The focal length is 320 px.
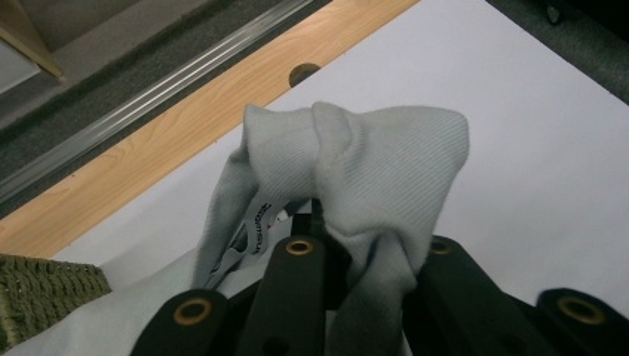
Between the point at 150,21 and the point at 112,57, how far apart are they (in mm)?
206

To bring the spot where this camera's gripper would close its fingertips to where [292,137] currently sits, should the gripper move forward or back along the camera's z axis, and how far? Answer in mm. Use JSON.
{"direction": "back", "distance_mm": 27}

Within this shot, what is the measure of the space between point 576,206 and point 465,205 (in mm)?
114

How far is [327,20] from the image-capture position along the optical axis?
1.539 ft

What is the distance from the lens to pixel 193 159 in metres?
0.383

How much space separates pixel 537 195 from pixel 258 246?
0.333m

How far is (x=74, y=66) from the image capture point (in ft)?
3.971

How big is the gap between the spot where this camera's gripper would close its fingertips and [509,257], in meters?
0.290

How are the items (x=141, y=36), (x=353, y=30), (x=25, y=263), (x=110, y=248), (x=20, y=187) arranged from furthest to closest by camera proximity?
(x=141, y=36) > (x=20, y=187) > (x=353, y=30) > (x=110, y=248) > (x=25, y=263)

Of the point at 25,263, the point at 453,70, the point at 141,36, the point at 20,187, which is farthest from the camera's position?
the point at 141,36

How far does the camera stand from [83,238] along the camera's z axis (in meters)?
0.359

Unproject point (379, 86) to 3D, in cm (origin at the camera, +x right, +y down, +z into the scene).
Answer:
(8.0, -11.4, 40.0)

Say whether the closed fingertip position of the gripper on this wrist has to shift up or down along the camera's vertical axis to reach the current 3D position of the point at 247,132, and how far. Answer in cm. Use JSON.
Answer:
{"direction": "up", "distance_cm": 2.1}

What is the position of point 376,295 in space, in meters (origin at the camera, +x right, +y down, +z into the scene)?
(0.014, 0.026, 0.072)

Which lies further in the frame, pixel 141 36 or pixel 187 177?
pixel 141 36

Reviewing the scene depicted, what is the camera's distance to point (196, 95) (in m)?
0.439

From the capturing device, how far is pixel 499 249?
32.6cm

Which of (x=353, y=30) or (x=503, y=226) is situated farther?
(x=353, y=30)

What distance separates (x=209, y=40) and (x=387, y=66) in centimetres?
104.9

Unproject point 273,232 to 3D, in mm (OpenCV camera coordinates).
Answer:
(-16, 22, 129)

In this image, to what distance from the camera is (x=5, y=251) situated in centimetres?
37.9

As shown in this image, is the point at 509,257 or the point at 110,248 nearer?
the point at 509,257

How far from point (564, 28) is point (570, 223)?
1.216m

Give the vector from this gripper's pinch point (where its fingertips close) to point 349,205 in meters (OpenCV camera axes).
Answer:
(-0.002, -0.001, -0.039)

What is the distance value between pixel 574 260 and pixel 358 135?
1.166 ft

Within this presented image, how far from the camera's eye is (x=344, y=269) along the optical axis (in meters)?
0.081

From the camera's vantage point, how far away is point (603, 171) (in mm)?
345
